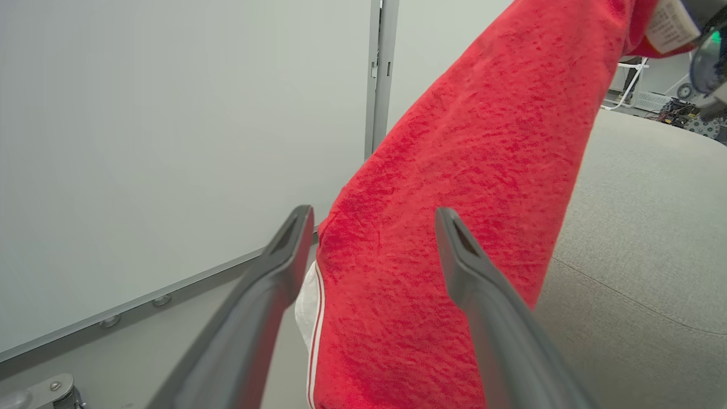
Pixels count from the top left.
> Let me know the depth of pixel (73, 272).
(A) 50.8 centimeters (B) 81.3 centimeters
(A) 50.8 centimeters
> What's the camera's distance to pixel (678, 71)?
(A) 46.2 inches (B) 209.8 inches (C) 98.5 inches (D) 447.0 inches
(C) 98.5 inches
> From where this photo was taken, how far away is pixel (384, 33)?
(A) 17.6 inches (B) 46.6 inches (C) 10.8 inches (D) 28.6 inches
(D) 28.6 inches
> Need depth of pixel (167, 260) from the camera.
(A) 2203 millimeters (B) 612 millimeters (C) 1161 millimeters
(B) 612 millimeters
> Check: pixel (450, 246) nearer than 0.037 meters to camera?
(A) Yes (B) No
(B) No
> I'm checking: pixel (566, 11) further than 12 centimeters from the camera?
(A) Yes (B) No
(A) Yes
